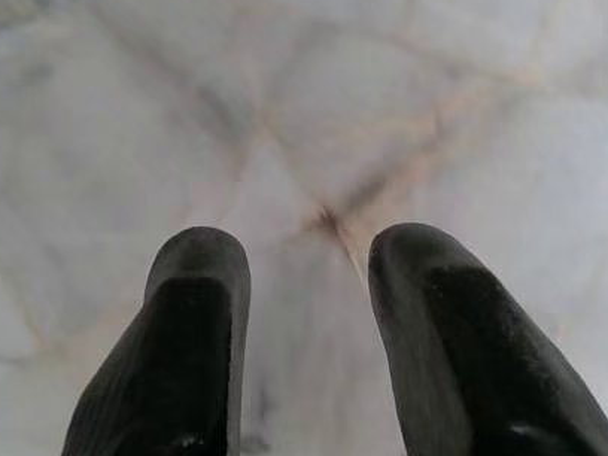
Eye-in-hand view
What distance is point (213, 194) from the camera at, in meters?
0.71 m
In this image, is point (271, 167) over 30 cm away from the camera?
yes
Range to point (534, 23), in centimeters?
65 cm
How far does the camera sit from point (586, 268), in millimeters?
601 mm
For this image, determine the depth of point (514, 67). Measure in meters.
0.65 m
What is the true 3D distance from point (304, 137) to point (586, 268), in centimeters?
33 cm
